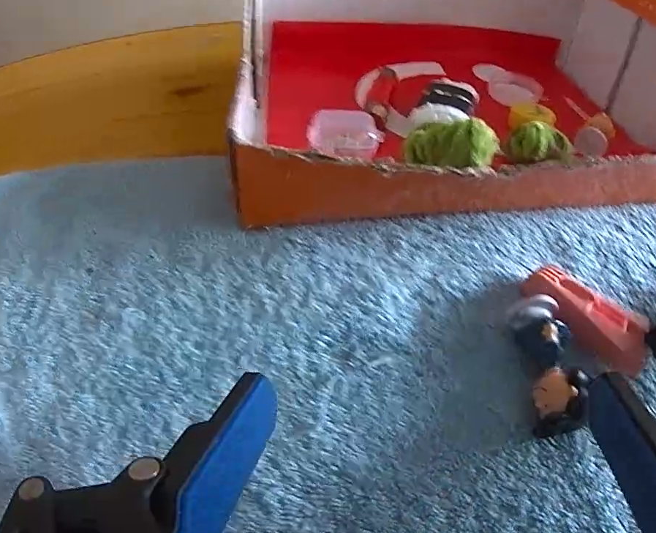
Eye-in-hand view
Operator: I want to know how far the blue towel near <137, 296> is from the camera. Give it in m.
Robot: 0.176 metres
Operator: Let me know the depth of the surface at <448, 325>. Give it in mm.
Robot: 167 millimetres
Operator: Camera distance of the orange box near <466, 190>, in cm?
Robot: 18.8 centimetres
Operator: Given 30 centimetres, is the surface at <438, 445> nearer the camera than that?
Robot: yes
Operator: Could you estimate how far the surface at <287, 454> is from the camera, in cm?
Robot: 13.6 centimetres
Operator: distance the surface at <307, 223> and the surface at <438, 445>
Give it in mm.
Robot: 113 millimetres
